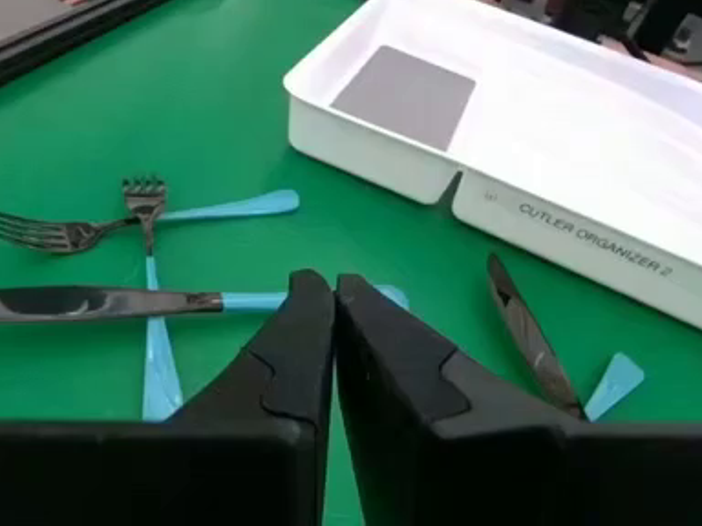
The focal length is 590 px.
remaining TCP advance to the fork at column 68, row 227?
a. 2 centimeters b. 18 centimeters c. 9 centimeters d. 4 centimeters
b.
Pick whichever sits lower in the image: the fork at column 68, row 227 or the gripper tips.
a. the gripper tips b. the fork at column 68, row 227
a.
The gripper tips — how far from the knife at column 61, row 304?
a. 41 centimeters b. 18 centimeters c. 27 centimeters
b.
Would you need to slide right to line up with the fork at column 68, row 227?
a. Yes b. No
b.
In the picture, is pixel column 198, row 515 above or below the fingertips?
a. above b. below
b.
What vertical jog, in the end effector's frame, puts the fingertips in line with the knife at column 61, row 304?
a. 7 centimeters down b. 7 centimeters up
a.
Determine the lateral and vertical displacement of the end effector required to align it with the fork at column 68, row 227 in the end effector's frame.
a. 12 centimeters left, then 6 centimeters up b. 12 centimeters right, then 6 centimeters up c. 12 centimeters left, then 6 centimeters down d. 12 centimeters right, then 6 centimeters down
c.
